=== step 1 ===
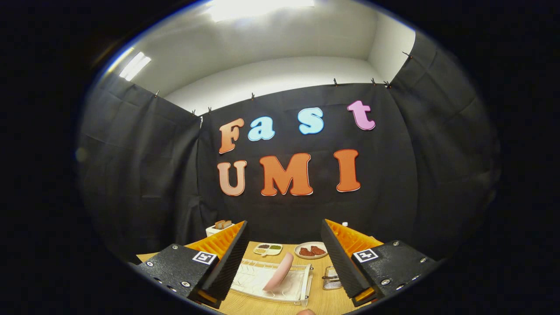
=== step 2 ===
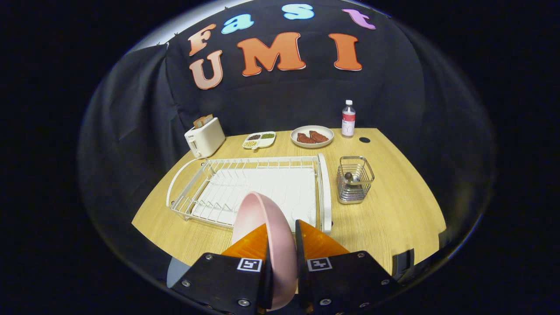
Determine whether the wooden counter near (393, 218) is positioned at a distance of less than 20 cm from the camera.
No.
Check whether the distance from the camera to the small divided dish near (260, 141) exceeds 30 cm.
Yes.
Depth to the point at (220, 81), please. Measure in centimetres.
Roughly 64.1 cm.
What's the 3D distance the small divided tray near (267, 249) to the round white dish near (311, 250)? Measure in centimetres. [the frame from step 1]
Roughly 24.3 cm.
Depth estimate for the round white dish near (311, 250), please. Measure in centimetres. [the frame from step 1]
Roughly 62.9 cm.
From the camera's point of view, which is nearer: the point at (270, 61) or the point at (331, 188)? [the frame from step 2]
The point at (331, 188).
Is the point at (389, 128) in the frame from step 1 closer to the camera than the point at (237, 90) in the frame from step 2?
No.
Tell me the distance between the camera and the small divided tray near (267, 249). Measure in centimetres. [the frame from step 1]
Roughly 67.1 cm.
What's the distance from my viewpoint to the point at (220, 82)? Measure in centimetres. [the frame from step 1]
Roughly 198.2 cm.
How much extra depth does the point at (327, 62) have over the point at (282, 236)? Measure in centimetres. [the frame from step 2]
Roughly 41.1 cm.
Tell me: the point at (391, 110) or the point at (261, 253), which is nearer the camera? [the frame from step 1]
The point at (261, 253).
